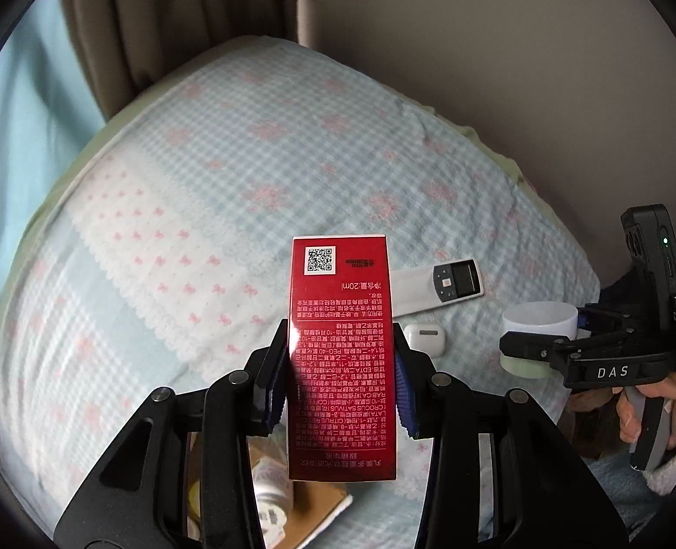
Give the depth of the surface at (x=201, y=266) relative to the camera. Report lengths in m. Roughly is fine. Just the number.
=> 0.32
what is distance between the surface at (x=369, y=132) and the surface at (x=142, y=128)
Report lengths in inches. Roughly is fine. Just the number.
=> 16
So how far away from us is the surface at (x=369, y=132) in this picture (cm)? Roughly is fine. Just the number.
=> 40
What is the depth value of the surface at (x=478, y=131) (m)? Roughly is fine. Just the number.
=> 0.52
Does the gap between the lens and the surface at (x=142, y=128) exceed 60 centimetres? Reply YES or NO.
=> NO
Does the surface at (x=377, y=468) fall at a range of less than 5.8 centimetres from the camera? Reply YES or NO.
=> NO
